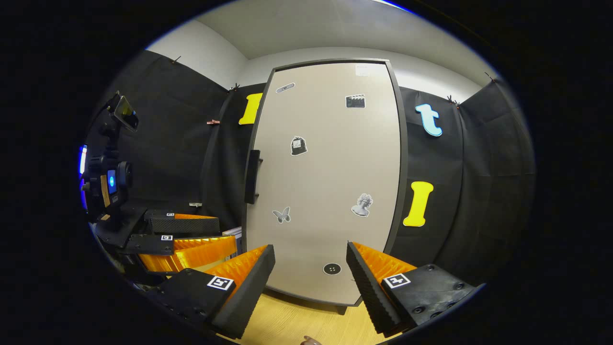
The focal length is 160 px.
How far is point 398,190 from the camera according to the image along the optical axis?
0.24 m

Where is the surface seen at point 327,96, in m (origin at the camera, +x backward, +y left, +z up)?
(-0.314, -0.046, 0.213)

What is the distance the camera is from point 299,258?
31.3cm

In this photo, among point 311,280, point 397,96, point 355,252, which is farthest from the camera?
point 311,280

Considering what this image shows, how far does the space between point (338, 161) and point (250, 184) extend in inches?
8.11

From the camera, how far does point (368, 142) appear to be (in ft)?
0.90

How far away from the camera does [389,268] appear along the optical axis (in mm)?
79

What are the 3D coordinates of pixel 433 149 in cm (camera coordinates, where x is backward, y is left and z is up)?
(-63.8, -70.8, 16.7)

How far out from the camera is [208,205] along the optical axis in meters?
0.96

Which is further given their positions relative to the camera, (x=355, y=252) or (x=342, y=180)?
(x=342, y=180)

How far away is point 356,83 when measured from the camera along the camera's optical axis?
28.8 centimetres

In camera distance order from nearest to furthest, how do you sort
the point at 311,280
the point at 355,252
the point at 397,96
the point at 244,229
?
the point at 355,252
the point at 397,96
the point at 311,280
the point at 244,229

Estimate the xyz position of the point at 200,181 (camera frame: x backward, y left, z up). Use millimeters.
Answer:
(-946, 799, -50)

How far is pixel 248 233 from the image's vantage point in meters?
0.37

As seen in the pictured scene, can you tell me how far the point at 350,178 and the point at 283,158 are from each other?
15.8cm

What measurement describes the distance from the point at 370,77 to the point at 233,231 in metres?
0.79

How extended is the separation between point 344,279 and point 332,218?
0.586 ft

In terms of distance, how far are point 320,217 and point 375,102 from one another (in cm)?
30.0

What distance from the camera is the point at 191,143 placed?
829 millimetres

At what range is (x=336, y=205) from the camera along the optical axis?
29.1 cm

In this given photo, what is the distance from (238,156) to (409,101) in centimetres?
120.5

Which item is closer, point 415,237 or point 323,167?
point 323,167
